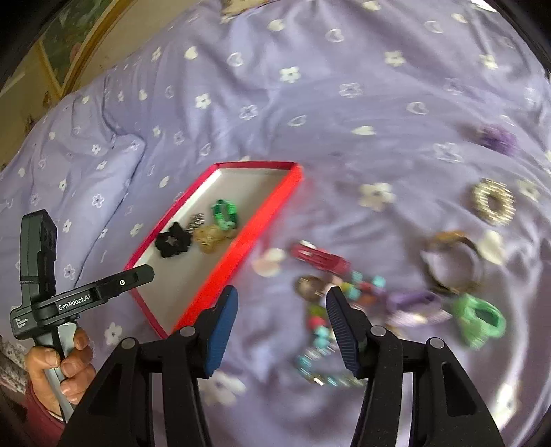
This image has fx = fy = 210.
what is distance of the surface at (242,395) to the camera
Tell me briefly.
13.3 centimetres or so.
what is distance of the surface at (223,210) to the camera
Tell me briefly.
32.1 centimetres or so.
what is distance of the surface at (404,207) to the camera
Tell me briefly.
19.7 centimetres or so.
